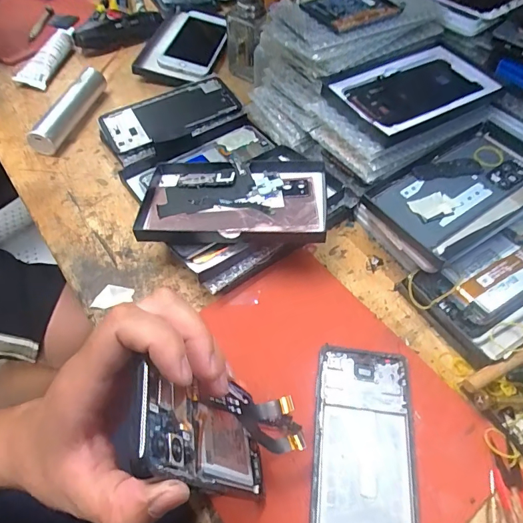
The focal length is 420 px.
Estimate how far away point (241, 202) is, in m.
0.40
